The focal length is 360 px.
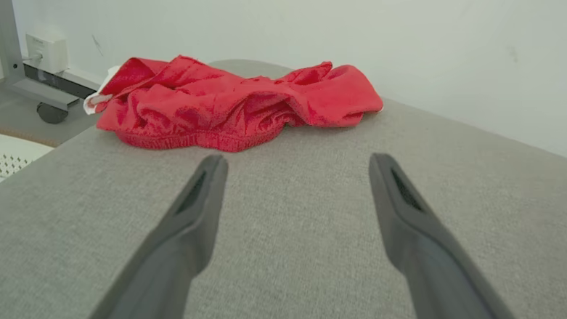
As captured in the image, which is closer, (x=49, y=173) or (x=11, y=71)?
(x=49, y=173)

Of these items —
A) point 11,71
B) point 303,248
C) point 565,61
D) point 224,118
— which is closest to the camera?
point 303,248

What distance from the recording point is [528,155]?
42.7 cm

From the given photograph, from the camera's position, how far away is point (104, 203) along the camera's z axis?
0.267 metres

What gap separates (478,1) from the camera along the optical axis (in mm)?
578

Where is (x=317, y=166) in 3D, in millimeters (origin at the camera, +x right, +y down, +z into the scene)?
(31, 5, 323)

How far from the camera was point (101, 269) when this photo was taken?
22.7cm

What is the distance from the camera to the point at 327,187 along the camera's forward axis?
303 millimetres

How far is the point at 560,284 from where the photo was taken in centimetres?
26.1

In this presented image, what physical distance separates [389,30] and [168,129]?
50.5 cm

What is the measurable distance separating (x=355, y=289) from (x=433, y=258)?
18.0cm

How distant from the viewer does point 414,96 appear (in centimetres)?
69.7

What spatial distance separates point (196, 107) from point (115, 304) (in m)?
0.242

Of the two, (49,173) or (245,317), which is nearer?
(245,317)

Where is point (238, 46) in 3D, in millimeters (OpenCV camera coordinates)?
(-98, -251, 774)

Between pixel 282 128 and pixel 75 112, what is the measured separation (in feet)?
2.684

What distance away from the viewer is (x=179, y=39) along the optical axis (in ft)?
2.669

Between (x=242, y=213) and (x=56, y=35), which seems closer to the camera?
(x=242, y=213)

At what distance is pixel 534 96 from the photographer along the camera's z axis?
629mm

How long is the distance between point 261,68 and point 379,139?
0.762 ft

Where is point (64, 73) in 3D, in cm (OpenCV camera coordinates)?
(-61.3, -24.2, 98.1)

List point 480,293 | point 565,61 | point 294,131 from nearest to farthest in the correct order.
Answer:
1. point 480,293
2. point 294,131
3. point 565,61

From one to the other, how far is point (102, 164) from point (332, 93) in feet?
0.764
